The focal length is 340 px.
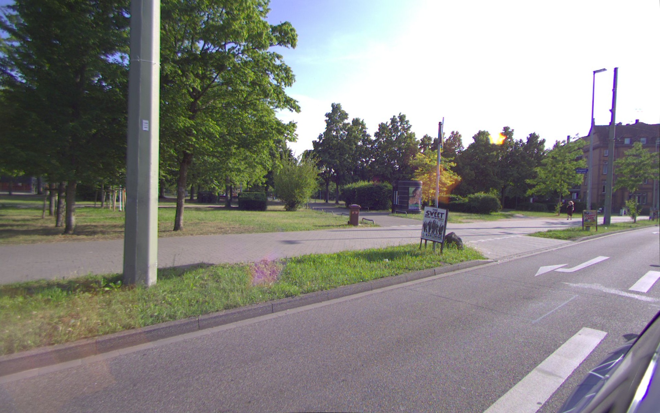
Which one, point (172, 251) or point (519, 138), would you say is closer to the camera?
point (172, 251)

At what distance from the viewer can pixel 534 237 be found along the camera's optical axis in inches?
556

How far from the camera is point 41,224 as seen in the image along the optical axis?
11.9 metres

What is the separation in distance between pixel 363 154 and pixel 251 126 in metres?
37.1

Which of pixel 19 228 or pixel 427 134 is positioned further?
pixel 427 134

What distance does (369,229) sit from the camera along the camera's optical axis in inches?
532

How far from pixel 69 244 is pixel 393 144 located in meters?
45.4

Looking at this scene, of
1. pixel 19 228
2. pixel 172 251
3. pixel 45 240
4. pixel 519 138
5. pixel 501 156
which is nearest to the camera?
pixel 172 251

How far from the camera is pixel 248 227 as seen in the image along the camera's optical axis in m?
12.7

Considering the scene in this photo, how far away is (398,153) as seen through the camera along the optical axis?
52620 mm

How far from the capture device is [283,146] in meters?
51.6

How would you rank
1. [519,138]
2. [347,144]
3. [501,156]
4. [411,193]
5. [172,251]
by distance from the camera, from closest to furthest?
[172,251], [411,193], [347,144], [519,138], [501,156]

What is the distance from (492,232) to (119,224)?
1509 centimetres

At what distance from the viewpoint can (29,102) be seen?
27.6ft

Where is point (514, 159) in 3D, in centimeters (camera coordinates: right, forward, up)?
(3180, 5761, 694)

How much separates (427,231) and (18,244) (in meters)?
9.54

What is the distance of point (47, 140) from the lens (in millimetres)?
8673

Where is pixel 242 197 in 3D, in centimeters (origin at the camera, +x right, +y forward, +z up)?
(-658, 2711, 37)

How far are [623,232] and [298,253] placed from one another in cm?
1940

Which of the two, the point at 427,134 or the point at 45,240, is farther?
the point at 427,134

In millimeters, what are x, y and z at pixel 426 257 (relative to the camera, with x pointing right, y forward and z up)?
(2377, 8063, -1256)

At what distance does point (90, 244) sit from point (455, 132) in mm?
54083

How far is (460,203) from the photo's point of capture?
39.2 metres
